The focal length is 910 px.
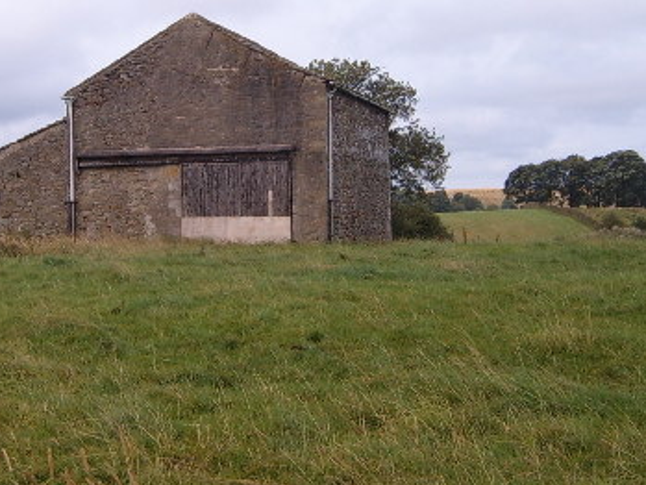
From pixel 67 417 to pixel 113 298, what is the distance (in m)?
5.07

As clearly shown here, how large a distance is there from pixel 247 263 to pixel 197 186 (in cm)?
870

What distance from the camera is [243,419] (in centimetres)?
748

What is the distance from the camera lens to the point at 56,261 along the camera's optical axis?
17428 millimetres

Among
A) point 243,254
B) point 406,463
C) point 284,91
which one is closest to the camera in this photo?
point 406,463

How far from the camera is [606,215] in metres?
49.2

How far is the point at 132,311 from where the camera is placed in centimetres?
1173

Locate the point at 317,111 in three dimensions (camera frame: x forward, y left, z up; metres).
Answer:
(25.04, 0.16, 3.60)

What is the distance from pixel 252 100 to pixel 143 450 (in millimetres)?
19447

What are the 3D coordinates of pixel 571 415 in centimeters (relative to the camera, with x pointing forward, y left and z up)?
(742, -191, -133)

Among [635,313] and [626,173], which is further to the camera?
[626,173]

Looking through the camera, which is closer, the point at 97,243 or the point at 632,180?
the point at 97,243

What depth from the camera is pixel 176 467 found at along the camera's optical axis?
21.1 feet

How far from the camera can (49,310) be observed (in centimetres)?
1186

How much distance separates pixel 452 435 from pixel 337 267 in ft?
29.9

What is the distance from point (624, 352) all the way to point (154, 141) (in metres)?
18.7

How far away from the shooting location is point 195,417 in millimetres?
7642

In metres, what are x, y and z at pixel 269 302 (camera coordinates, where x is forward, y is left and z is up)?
(11.90, 0.71, -0.77)

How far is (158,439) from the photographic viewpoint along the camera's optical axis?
273 inches

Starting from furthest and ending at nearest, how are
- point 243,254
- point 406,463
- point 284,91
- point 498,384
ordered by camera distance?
point 284,91, point 243,254, point 498,384, point 406,463

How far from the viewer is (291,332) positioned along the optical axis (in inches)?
408

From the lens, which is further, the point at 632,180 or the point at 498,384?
the point at 632,180

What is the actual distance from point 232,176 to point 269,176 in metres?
1.06
